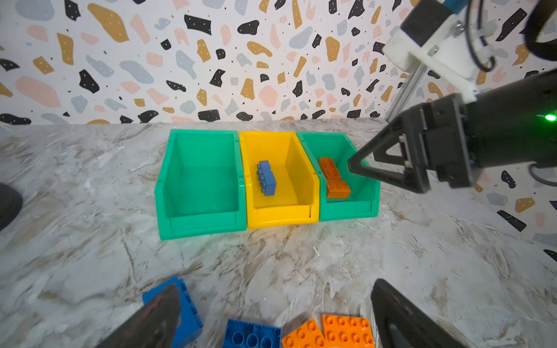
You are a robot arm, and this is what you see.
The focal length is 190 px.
**Question:** If the picture loses rows of pixels from its bottom, does the blue brick at (251, 334) outlast the blue lego at (267, 177)?
**Answer:** No

**Question:** Discarding the one that sits lower in the picture, which of the blue lego at (267, 177) or the blue brick at (251, 334) is kept?
**Answer:** The blue lego

**Question:** If a second camera were placed far out along the first camera's view direction, facing back at it, which object would it see as more distant, the blue brick at (251, 334) or the blue lego at (267, 177)?
**Answer:** The blue brick

